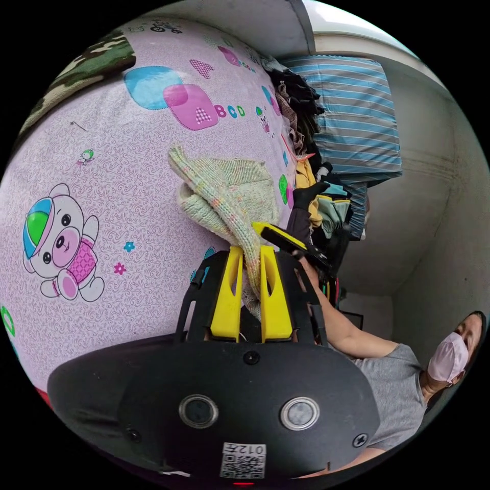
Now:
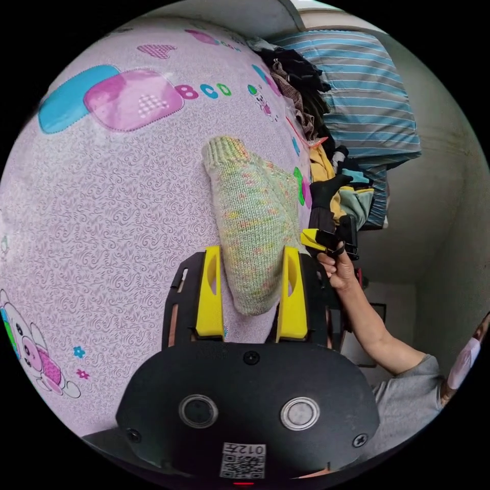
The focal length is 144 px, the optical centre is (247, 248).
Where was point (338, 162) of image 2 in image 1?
[322, 176]
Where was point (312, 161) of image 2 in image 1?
[297, 172]
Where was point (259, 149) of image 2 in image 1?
[257, 157]
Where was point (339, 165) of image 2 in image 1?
[322, 178]
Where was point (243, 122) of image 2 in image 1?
[249, 137]
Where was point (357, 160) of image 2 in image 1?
[340, 175]
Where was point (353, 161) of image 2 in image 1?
[336, 176]
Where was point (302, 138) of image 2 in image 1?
[292, 152]
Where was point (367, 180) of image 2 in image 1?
[345, 193]
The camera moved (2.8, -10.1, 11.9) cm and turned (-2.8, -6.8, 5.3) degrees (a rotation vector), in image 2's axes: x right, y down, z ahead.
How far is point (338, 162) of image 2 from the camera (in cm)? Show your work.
Match in image 1: (322, 176)
Lens distortion: too large to triangulate
Depth by eye ≈ 79.9 cm
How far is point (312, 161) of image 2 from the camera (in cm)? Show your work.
Match in image 1: (297, 172)
Lens distortion: too large to triangulate
Depth by eye ≈ 67.0 cm
